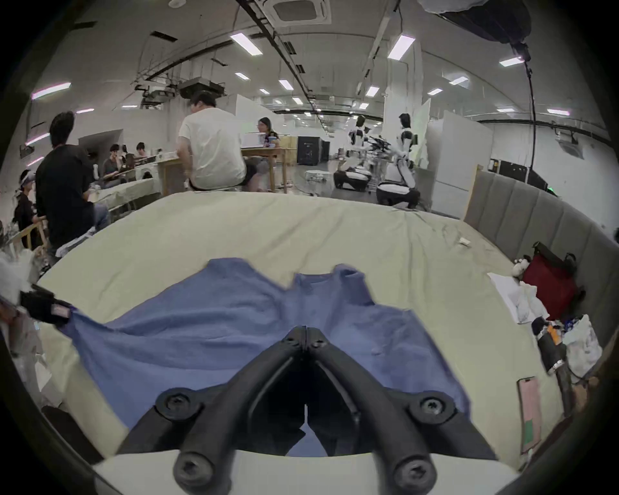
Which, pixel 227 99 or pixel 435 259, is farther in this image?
pixel 227 99

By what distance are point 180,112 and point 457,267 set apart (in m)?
8.755

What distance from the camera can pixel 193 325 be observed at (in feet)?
0.786

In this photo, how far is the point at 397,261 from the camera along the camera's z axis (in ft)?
1.498

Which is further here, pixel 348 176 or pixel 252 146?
pixel 348 176

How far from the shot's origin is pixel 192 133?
97.4 cm

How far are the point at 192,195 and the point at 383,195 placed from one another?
2575mm

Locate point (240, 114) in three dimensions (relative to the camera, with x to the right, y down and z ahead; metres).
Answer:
(-2.594, -5.061, 5.446)

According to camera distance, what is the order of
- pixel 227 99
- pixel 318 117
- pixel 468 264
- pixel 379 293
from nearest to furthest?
pixel 379 293
pixel 468 264
pixel 227 99
pixel 318 117

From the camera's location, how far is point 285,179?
229.9cm

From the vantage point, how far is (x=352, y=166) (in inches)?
136.52

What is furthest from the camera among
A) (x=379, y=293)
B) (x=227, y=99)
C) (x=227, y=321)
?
(x=227, y=99)

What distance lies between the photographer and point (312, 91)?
6.199m

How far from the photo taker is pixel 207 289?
0.313m

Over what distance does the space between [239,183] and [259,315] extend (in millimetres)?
1350

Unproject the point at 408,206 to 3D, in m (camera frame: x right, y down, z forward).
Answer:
(1.561, -0.657, 2.577)

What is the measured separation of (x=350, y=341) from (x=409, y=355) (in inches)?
3.49

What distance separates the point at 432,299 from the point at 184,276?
54.9 centimetres

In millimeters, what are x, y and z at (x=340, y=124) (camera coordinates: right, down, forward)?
(1341, -5259, 6632)

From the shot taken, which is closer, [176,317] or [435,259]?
[176,317]

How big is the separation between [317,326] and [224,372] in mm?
152

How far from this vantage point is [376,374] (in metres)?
0.191

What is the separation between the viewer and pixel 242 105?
17.497 ft
